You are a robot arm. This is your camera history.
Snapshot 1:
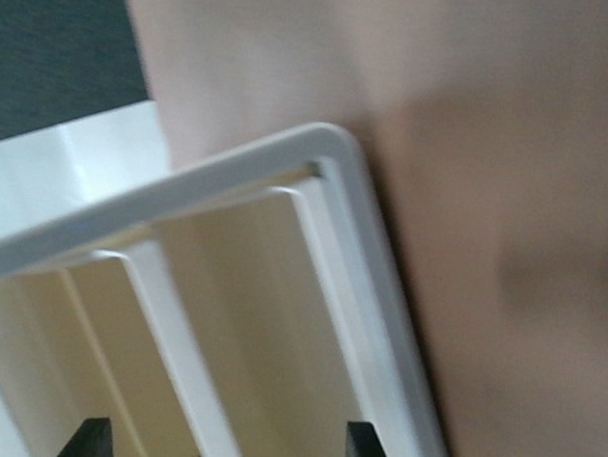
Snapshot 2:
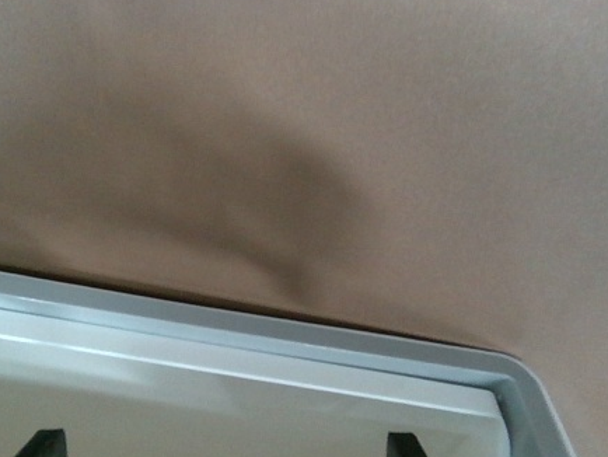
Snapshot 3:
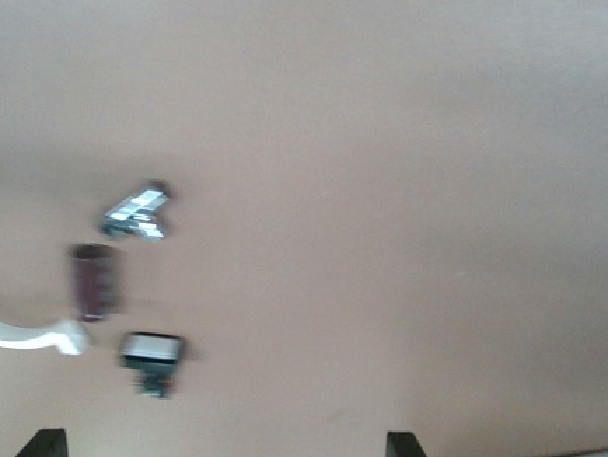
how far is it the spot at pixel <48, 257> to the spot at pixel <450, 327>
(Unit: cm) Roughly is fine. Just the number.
35
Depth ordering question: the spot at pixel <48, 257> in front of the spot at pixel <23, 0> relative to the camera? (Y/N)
N.
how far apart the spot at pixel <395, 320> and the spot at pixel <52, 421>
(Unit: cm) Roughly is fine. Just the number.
35
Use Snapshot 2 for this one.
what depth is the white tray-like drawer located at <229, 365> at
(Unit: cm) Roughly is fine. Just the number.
19
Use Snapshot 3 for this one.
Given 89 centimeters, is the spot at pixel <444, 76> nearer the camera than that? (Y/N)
Y.
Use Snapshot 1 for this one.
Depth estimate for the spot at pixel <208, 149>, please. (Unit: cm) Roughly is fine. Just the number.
45
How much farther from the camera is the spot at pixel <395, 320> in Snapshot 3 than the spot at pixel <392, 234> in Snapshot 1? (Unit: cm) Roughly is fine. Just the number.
24
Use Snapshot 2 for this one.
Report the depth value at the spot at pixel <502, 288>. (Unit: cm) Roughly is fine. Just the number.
20
